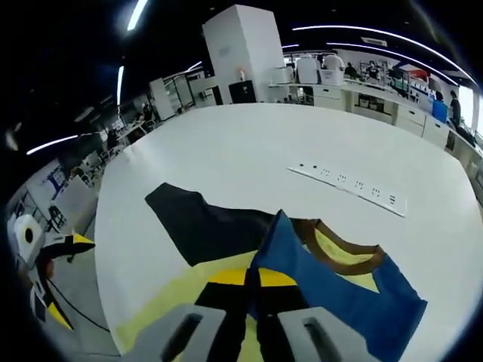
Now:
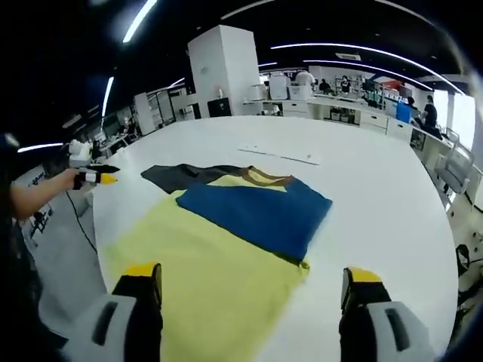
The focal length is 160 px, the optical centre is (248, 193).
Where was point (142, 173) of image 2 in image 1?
[147, 198]
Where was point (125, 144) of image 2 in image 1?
[143, 131]
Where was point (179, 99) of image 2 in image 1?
[197, 82]
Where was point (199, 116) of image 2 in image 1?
[220, 100]
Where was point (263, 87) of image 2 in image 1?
[289, 70]
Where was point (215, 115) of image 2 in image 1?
[238, 99]
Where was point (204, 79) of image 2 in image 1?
[224, 61]
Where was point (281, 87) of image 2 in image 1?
[310, 70]
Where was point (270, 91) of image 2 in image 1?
[298, 74]
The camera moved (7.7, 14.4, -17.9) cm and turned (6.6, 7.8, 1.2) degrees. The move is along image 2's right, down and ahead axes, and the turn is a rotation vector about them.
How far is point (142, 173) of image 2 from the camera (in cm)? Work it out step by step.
Match in image 1: (147, 198)
Lens distortion: too large to triangulate
Depth by eye ≈ 53.9 cm
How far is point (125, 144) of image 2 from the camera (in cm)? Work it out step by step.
Match in image 1: (143, 131)
Lens distortion: too large to triangulate
Depth by eye ≈ 361.6 cm
